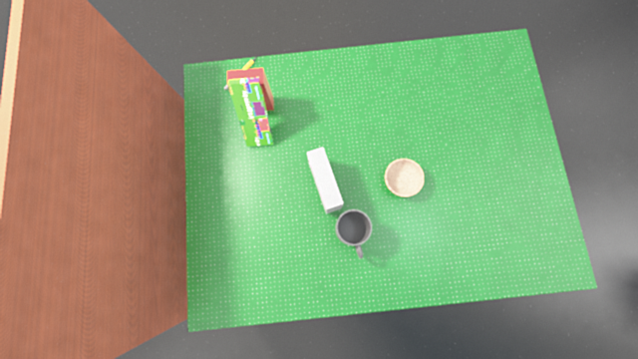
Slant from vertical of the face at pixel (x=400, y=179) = 90 degrees
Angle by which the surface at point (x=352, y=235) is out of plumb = 90 degrees
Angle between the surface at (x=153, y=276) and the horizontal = 90 degrees
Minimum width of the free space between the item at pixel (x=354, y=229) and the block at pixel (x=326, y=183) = 0.7 in
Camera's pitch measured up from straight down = 12 degrees
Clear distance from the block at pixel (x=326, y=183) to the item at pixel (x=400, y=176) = 5.4 in
